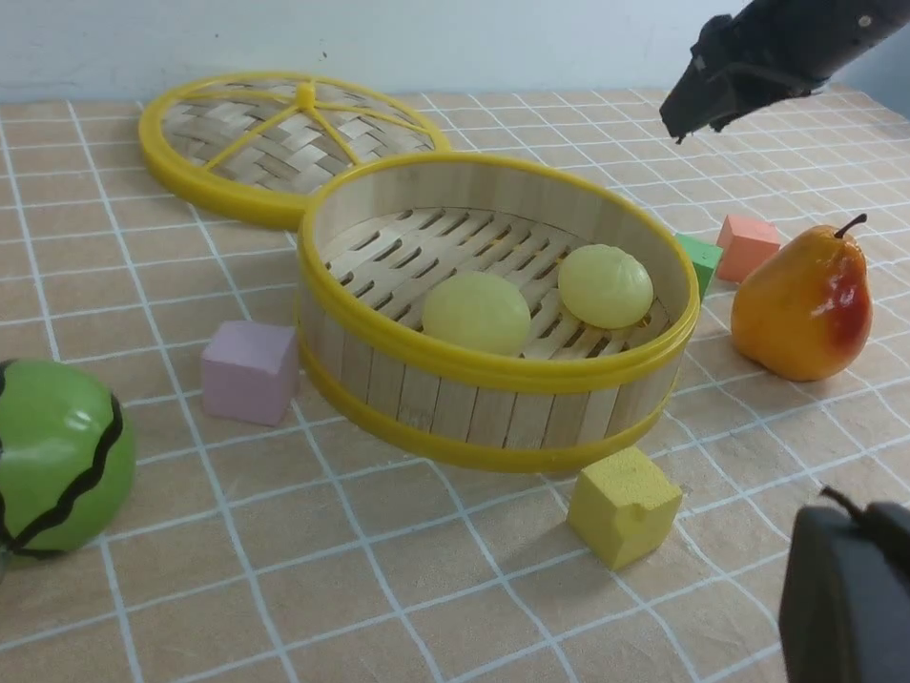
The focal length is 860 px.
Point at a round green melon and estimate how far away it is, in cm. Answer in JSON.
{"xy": [20, 464], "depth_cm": 29.1}
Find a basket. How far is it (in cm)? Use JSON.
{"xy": [427, 216], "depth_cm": 55.4}
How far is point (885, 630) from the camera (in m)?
0.09
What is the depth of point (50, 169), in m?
0.56
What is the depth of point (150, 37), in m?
0.65
